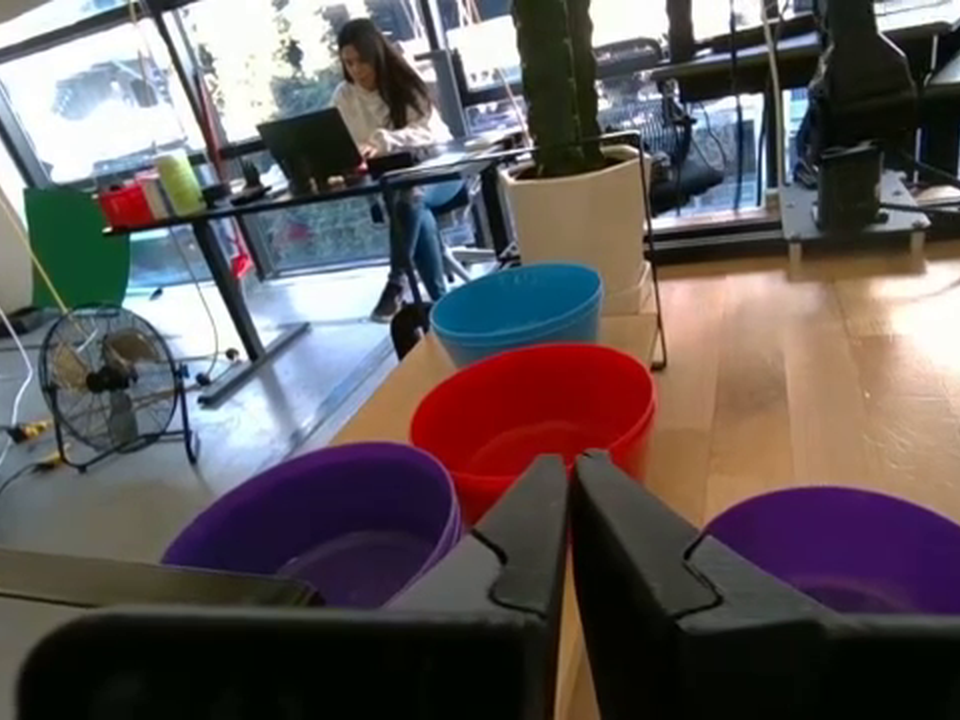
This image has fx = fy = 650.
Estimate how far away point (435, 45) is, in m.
3.255
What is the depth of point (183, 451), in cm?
245.0
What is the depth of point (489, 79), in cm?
330.3
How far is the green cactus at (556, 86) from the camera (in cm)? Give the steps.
Physical size ≈ 6.1 cm
Edges: (524, 89), (594, 84)
Apparent size = sqrt((594 - 524)^2 + (89 - 84)^2) = 70 px
Distance = focal length * physical size / apparent size = 650 * 6.1 / 70 = 56.6 cm
